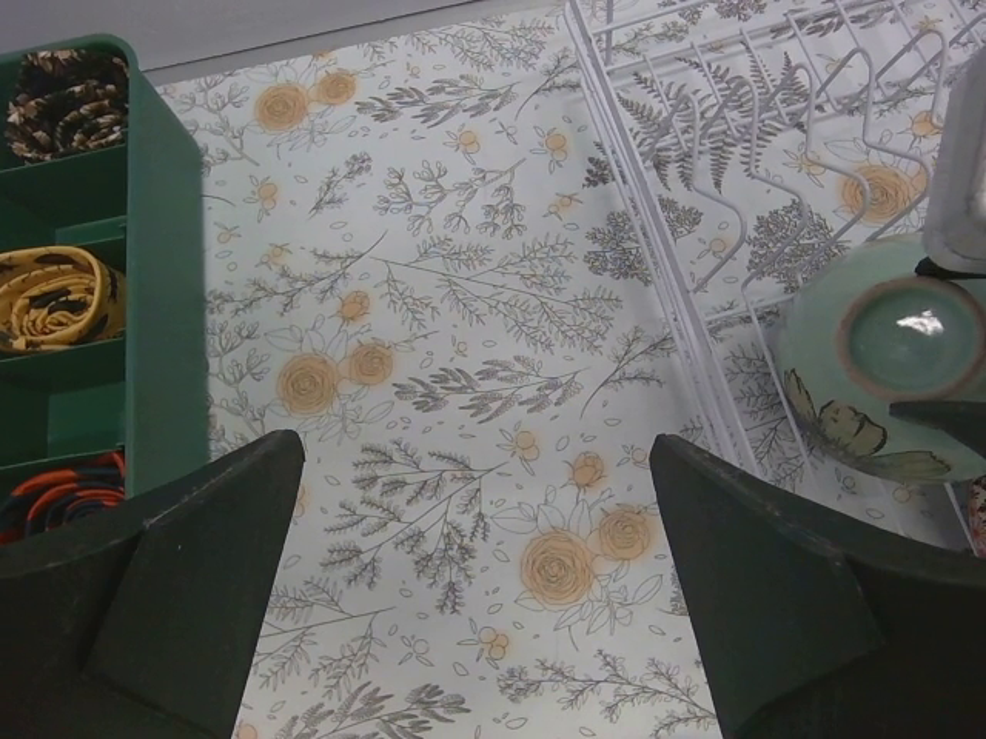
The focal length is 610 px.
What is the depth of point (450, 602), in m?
0.33
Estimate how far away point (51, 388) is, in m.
0.37
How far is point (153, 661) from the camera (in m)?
0.09
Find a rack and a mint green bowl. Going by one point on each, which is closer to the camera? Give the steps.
Rack: pixel (798, 88), depth ≈ 37.8 cm
Mint green bowl: pixel (874, 334), depth ≈ 24.9 cm
Depths: 24.9 < 37.8
Closer: mint green bowl
